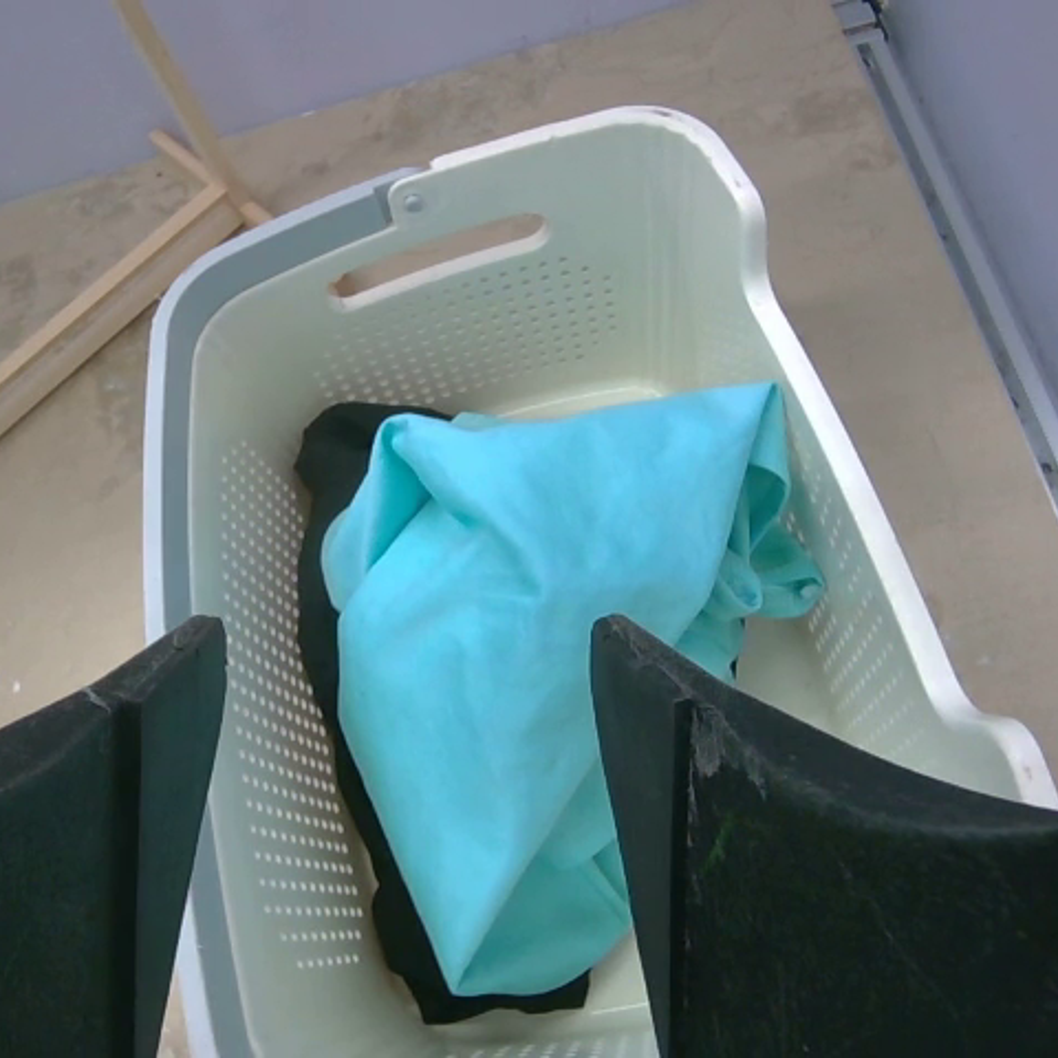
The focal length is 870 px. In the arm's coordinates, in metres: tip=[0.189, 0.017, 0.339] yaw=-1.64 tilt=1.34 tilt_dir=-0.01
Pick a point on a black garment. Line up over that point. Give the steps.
Black garment: pixel (333, 461)
Where the gripper would land: (561, 806)
Error right in the image ≈ -0.114 m
Error up in the image ≈ 0.194 m
Image right, in the arm's axes = (cos(yaw), sin(yaw)) = (cos(-1.64), sin(-1.64)) = (-0.069, -0.998)
Image up, in the arm's axes = (-sin(yaw), cos(yaw)) = (0.998, -0.069)
Move = error right · image right + error up · image up = -0.114 · (-0.069, -0.998) + 0.194 · (0.998, -0.069) = (0.201, 0.100) m
New position = tip + move = (0.189, 0.017) + (0.201, 0.100) = (0.390, 0.117) m
Distance to move = √(0.201² + 0.100²) = 0.225 m
Already lined up (within 0.02 m)? 0.225 ≥ 0.02, so no
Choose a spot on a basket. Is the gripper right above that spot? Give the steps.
Basket: pixel (631, 296)
Where the gripper would land: (561, 806)
Error right in the image ≈ 0.055 m
Error up in the image ≈ 0.262 m
Image right, in the arm's axes = (cos(yaw), sin(yaw)) = (cos(-1.64), sin(-1.64)) = (-0.069, -0.998)
Image up, in the arm's axes = (-sin(yaw), cos(yaw)) = (0.998, -0.069)
Move = error right · image right + error up · image up = 0.055 · (-0.069, -0.998) + 0.262 · (0.998, -0.069) = (0.258, -0.073) m
New position = tip + move = (0.189, 0.017) + (0.258, -0.073) = (0.447, -0.056) m
Distance to move = √(0.258² + (-0.073)²) = 0.268 m
Lined up (within 0.02 m)? 0.268 ≥ 0.02, so no
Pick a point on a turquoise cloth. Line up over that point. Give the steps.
Turquoise cloth: pixel (490, 534)
Where the gripper would land: (561, 806)
Error right in the image ≈ -0.015 m
Error up in the image ≈ 0.099 m
Image right, in the arm's axes = (cos(yaw), sin(yaw)) = (cos(-1.64), sin(-1.64)) = (-0.069, -0.998)
Image up, in the arm's axes = (-sin(yaw), cos(yaw)) = (0.998, -0.069)
Move = error right · image right + error up · image up = -0.015 · (-0.069, -0.998) + 0.099 · (0.998, -0.069) = (0.100, 0.008) m
New position = tip + move = (0.189, 0.017) + (0.100, 0.008) = (0.289, 0.025) m
Distance to move = √(0.100² + 0.008²) = 0.100 m
Already lined up (within 0.02 m)? 0.100 ≥ 0.02, so no
